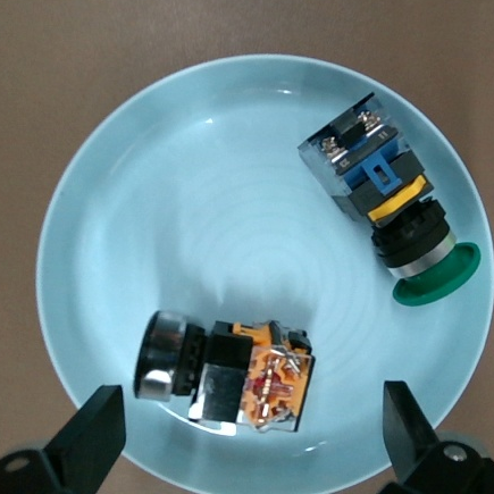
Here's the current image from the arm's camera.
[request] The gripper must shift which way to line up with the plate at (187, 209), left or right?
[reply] left
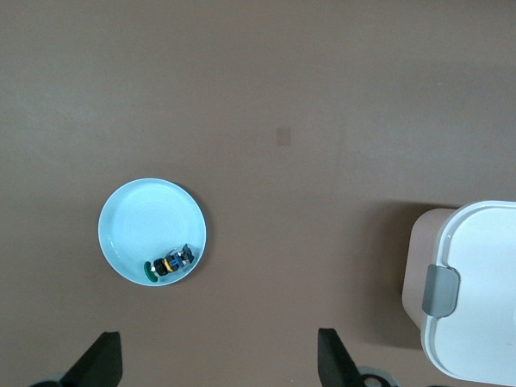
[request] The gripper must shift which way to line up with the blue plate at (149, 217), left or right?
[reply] left
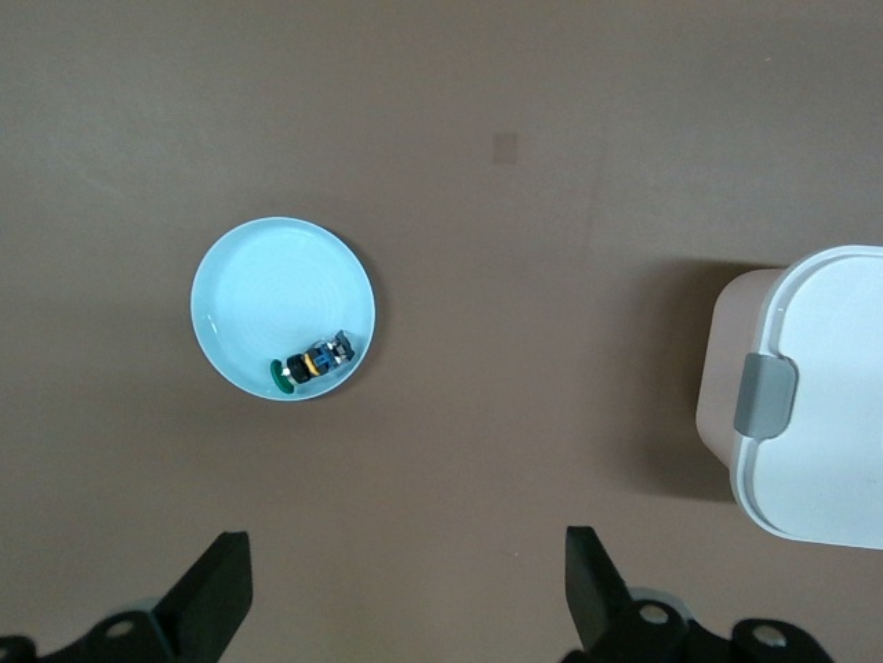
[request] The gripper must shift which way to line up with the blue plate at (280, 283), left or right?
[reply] left
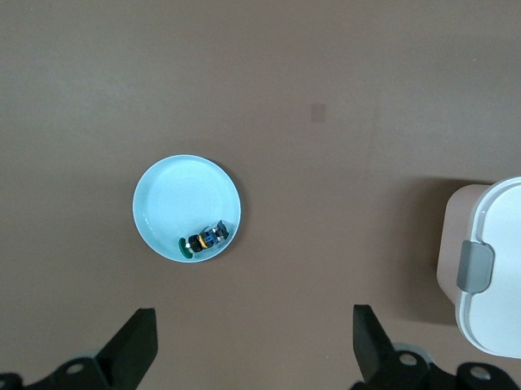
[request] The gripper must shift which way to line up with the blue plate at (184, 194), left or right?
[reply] left
